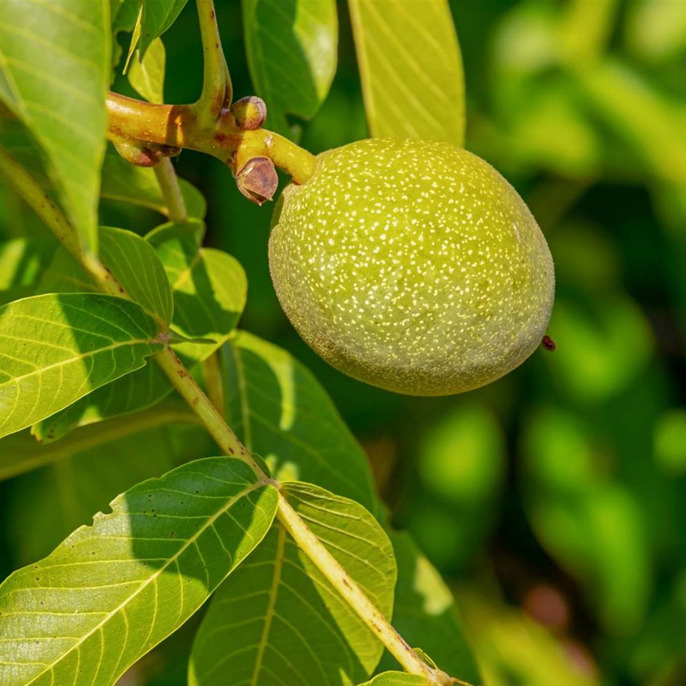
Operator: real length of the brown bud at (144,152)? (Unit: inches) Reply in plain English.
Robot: Probably 0.4 inches.
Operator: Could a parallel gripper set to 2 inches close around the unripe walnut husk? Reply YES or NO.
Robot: YES
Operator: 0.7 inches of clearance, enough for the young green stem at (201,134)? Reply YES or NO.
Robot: YES
